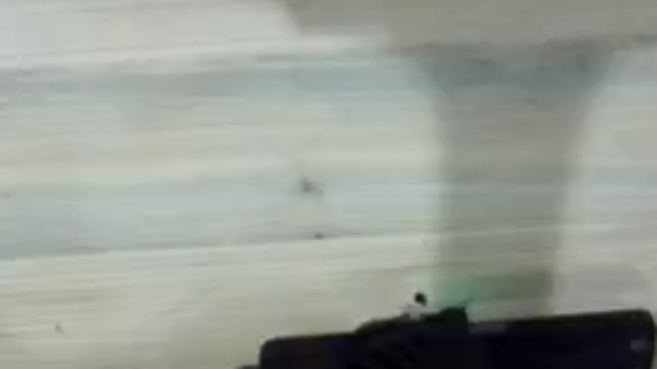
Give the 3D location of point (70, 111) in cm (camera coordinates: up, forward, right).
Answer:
(2.8, 37.5, -10.1)

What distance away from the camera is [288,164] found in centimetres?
38.4

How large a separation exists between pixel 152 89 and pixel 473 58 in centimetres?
12.8

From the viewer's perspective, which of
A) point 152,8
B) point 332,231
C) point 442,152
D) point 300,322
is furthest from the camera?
point 300,322

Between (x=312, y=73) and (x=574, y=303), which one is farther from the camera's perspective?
(x=574, y=303)

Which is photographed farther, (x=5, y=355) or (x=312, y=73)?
(x=5, y=355)

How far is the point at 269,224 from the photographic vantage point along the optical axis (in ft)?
1.322

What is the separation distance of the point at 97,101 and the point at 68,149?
0.028 metres

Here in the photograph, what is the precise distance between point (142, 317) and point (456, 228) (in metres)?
0.158

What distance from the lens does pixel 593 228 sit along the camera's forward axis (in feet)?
1.303

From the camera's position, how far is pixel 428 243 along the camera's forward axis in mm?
406

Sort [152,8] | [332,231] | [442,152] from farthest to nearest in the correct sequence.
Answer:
[332,231] → [442,152] → [152,8]

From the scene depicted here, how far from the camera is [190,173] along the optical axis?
390 millimetres

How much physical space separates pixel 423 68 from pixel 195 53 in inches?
3.49

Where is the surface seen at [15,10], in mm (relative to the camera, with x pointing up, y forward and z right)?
(63, 352, -113)

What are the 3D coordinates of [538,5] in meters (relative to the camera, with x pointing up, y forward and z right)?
(0.070, 0.339, 0.082)

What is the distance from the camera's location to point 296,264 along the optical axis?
1.361ft

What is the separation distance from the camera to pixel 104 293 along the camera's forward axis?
16.88 inches

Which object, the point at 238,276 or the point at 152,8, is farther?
the point at 238,276

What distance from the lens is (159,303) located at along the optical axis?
431 millimetres

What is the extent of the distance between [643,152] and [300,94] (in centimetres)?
15.1

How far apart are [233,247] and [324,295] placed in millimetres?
50

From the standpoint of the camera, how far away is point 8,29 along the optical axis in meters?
0.356
